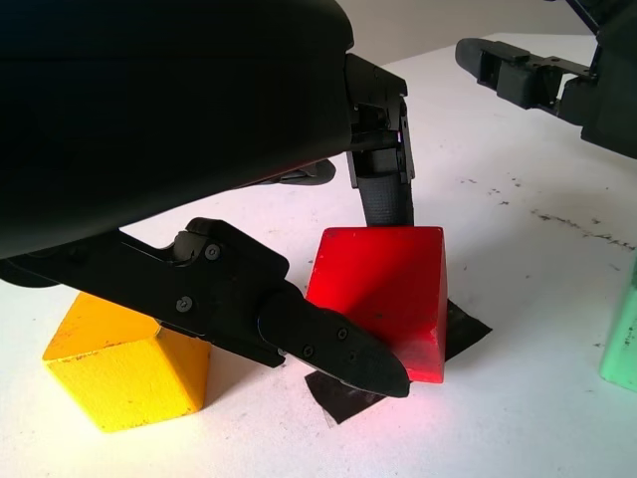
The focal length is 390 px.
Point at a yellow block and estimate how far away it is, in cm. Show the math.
Position in the image: (123, 363)
Endpoints: (51, 340), (200, 408)
Size in the image = sqrt((200 - 51)**2 + (408 - 340)**2) = 164 px
True size ~ 6.7 cm
Depth = focal length * true size / size in the image = 390 * 6.7 / 164 = 15.9 cm
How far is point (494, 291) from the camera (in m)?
0.205
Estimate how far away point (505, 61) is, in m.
0.201
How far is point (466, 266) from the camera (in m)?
0.224
